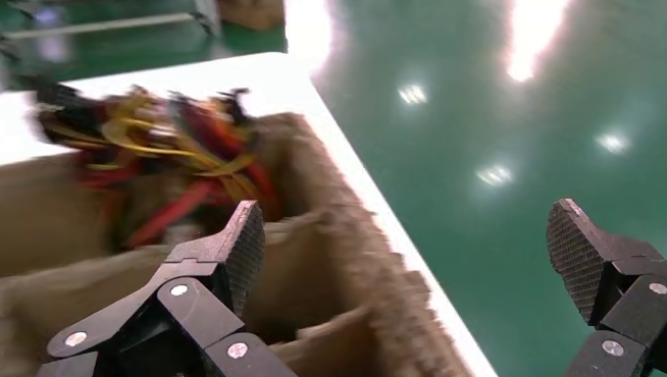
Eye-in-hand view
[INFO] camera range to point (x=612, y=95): 221.6 centimetres
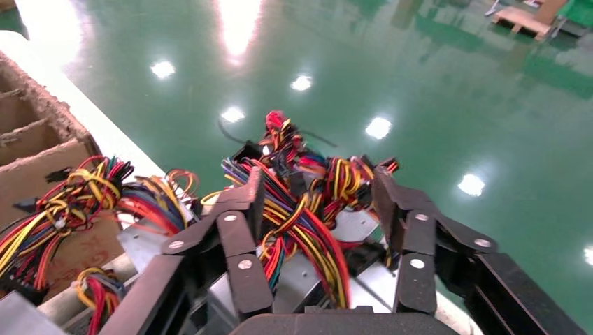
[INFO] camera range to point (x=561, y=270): 170.8 centimetres
